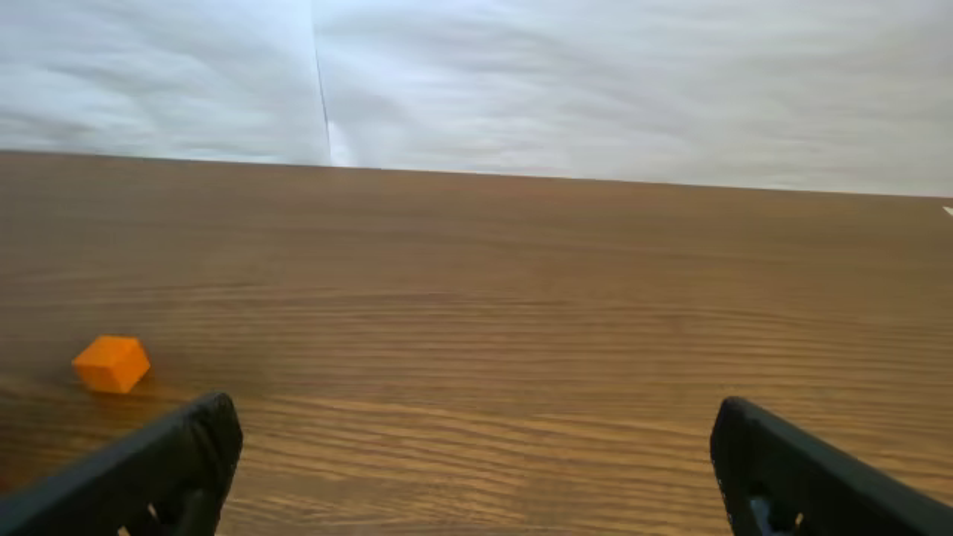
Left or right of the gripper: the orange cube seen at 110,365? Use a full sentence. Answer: Measured against the claw, the orange cube seen at 110,365 lies left.
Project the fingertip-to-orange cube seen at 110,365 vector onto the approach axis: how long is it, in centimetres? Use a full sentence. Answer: Along the tool axis, the orange cube seen at 110,365 sits beyond the tool tip by 16.8 cm.
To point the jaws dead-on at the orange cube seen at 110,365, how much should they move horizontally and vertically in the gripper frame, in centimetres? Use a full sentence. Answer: In gripper coordinates, pointing the fingers straight at the orange cube seen at 110,365 calls for a shift of 23.7 cm to the left and 12.6 cm down.
